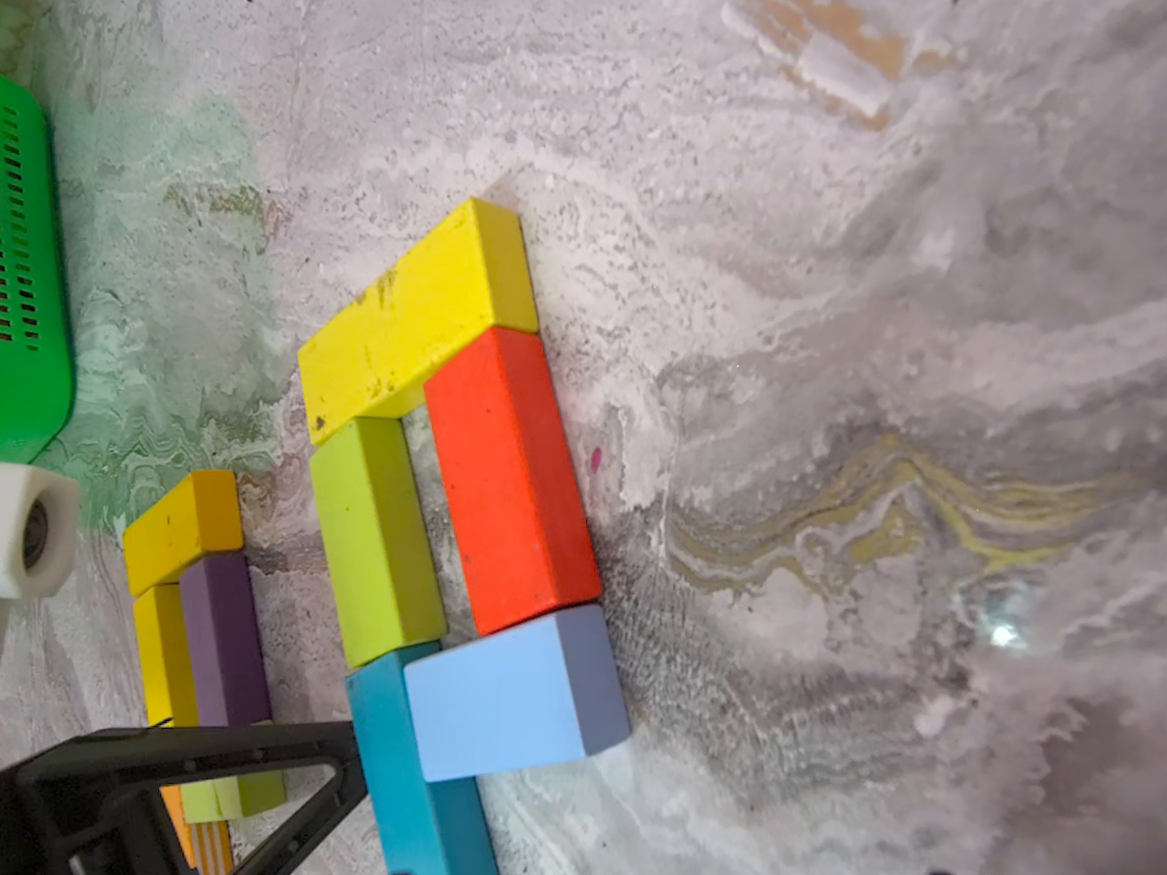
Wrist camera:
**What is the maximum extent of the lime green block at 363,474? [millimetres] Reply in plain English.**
That's around 60 millimetres.

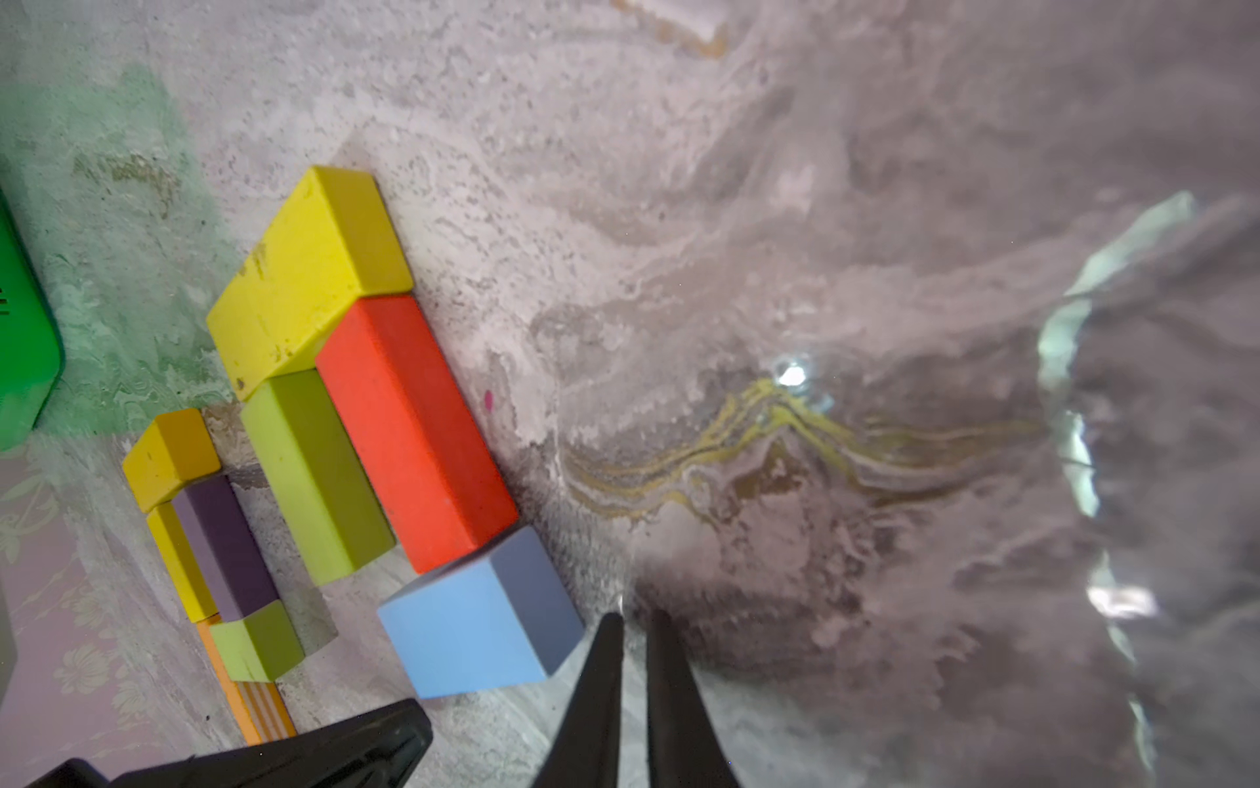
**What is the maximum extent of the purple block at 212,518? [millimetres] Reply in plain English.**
That's around 61 millimetres.

